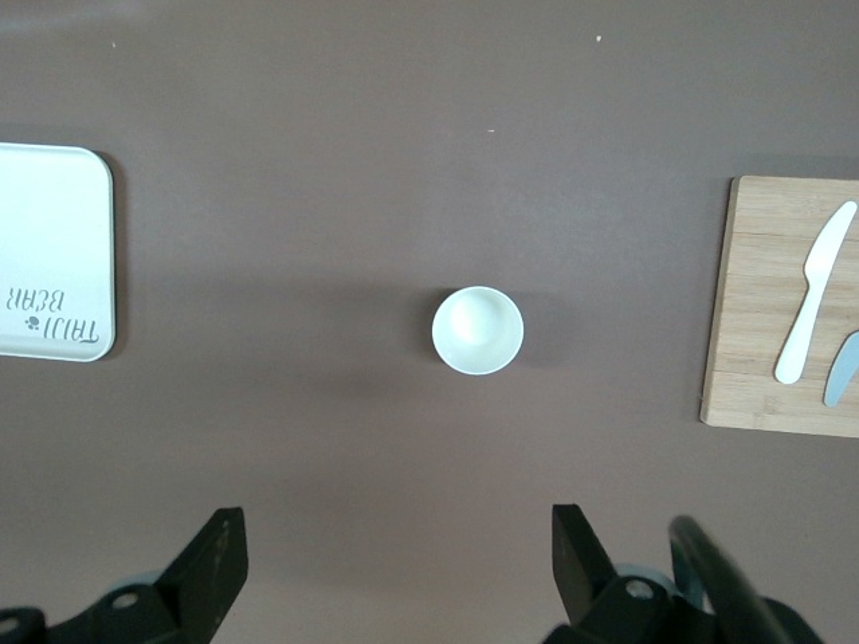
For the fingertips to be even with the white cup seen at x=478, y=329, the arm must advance 36cm.
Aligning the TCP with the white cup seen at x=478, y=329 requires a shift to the right.
